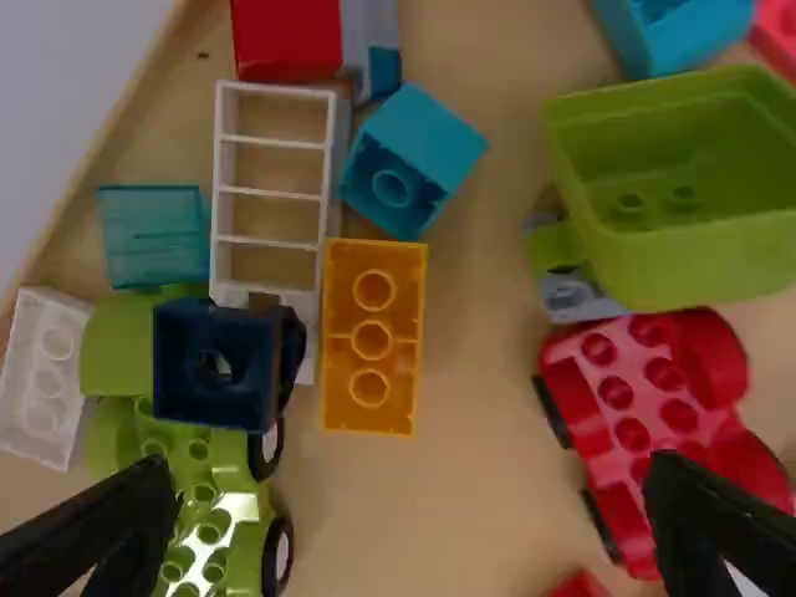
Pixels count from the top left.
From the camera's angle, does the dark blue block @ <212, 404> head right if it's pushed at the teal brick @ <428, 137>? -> Yes.
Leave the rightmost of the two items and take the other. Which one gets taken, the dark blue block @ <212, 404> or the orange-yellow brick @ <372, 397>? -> The dark blue block.
